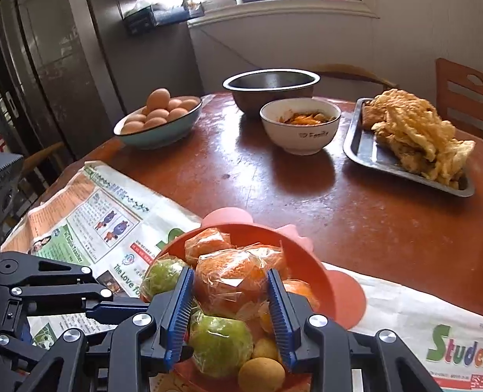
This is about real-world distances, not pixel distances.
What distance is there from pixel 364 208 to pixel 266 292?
0.188 metres

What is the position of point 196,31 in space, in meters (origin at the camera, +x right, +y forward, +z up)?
(-0.212, 0.997, 0.851)

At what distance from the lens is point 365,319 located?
5.81 inches

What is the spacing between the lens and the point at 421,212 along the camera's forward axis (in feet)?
0.723

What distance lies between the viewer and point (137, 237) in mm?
248

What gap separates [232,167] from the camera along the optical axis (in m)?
0.332

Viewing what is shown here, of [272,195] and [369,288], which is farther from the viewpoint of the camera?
[272,195]

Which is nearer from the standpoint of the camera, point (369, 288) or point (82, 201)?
point (369, 288)

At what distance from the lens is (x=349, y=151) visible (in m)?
0.294

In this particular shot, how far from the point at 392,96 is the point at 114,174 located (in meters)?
0.461

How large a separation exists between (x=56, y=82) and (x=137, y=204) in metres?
0.928

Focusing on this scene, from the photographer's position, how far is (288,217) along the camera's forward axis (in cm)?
24.6

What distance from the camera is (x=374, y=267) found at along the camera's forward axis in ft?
0.606

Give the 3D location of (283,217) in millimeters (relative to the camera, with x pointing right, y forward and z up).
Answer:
(43, 247, -23)

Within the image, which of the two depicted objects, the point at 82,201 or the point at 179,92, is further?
the point at 179,92

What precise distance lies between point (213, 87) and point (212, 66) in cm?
11.9

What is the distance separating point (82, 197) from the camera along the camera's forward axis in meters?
0.339

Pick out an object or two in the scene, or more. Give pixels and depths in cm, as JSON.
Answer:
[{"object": "bowl", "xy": [315, 267], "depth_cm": 16.9}]
